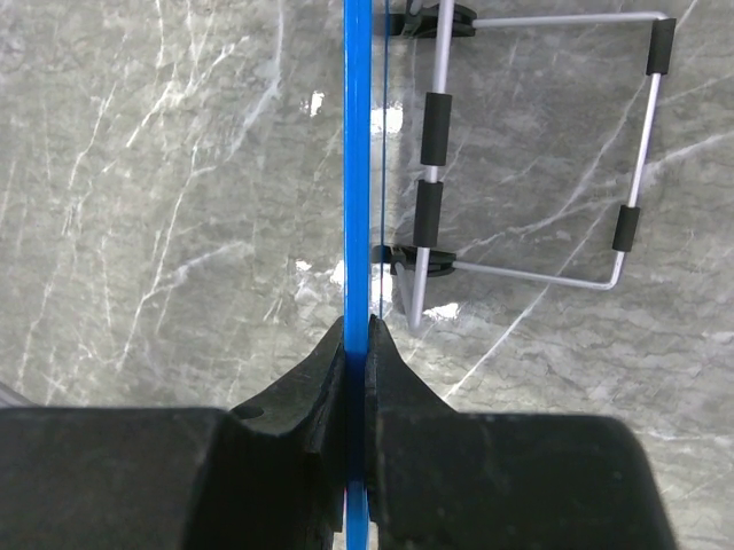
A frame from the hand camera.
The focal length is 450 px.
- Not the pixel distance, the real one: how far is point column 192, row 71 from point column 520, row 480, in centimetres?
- Close to 42 centimetres.
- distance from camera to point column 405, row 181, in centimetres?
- I'd estimate 32 centimetres.
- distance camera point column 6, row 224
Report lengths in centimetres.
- It's 53 centimetres away.
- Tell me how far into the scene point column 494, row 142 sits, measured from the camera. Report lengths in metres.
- Estimated at 0.29 metres.
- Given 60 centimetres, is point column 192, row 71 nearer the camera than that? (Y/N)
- Y
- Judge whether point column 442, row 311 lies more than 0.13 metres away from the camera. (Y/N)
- Y
